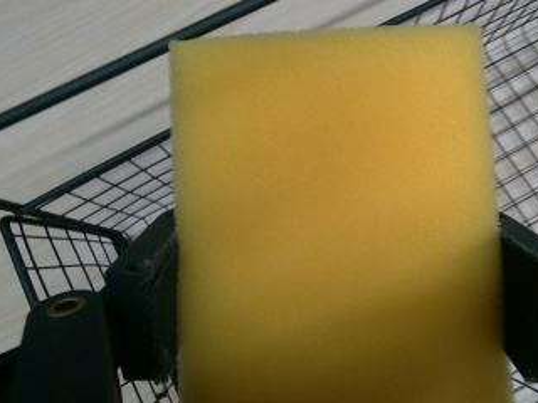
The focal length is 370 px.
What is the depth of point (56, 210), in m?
0.209
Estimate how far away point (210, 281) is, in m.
0.073
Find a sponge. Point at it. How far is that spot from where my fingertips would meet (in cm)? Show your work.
Where the fingertips would meet: pixel (328, 225), depth ≈ 11.4 cm
Sponge: pixel (335, 183), depth ≈ 7.2 cm
Ahead = object depth − fingertip depth = 7.2 − 11.4 = -4.2 cm
Right of the fingertips ≈ -0.2 cm
Down from the fingertips ≈ -1.1 cm
Total distance = √(ahead² + right² + down²) = √((-4.2)² + (-0.2)² + (-1.1)²) = 4.3 cm
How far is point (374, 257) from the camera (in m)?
0.072
